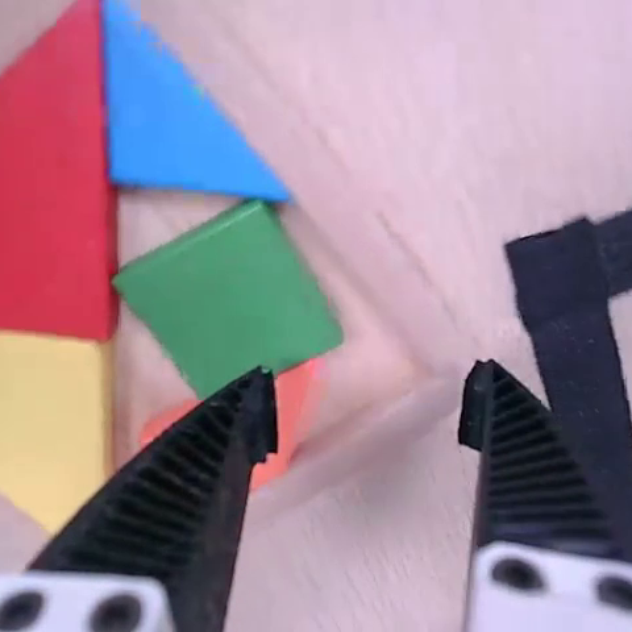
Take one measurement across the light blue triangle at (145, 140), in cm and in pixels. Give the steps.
Actual span ≈ 2.4 cm
Edges: (110, 170), (204, 92)
Apparent span = √((204 - 110)² + (170 - 92)²) = 122 px
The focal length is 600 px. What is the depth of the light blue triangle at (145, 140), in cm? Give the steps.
Distance = focal length × actual span / apparent span = 600 × 2.4 / 122 = 11.8 cm
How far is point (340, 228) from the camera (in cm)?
12.7
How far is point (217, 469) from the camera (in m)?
0.099
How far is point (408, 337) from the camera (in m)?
0.139
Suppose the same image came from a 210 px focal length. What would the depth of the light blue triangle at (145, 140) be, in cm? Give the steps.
Distance = focal length × actual span / apparent span = 210 × 2.4 / 122 = 4.1 cm
